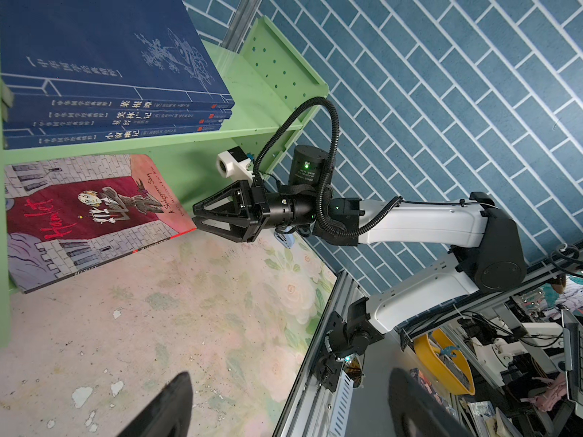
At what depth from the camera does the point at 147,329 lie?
368 mm

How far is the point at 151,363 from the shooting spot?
0.343 meters

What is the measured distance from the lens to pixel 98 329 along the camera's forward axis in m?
0.331

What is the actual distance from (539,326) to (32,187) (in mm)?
1097

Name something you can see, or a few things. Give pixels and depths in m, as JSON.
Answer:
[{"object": "red-and-grey book", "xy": [89, 216], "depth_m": 0.286}]

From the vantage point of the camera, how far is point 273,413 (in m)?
0.408

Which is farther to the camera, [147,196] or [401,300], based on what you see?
[401,300]

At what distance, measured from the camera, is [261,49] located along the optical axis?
53.7 centimetres

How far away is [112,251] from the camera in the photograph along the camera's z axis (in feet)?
0.921

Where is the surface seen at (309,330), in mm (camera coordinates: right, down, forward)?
(43, 258, 582)

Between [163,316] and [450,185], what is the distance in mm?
732

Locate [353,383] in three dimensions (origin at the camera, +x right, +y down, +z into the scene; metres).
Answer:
(0.149, 0.372, 0.562)

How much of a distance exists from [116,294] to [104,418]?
0.156 m

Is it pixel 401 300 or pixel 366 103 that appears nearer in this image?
pixel 401 300

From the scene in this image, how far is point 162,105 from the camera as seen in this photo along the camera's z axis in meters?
0.191

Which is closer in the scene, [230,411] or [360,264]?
[230,411]

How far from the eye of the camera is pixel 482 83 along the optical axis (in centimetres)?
58.3

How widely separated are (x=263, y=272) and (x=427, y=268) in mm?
359
